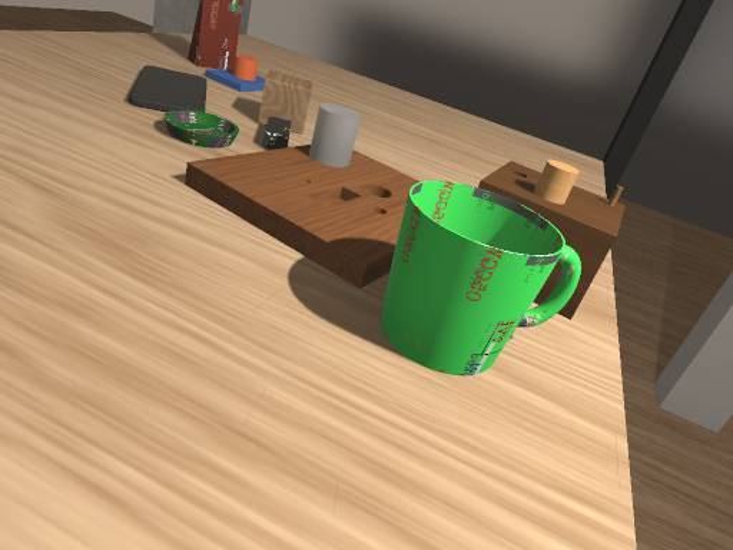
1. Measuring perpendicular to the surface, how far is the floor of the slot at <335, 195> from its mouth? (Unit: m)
0.010 metres.
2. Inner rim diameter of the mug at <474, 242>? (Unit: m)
0.080 metres.
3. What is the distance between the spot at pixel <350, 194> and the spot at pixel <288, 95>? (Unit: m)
0.191 metres.
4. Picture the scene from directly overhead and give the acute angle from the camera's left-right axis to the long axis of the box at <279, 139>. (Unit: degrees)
85 deg.
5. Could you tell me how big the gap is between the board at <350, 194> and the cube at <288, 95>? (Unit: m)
0.062 metres.
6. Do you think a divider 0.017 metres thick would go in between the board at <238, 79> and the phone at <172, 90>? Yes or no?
Yes.
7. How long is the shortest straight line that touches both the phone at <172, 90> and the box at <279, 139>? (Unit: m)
0.062 metres.
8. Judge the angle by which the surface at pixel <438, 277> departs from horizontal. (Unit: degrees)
86 deg.
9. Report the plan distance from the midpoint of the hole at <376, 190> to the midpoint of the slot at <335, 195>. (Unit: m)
0.047 metres.
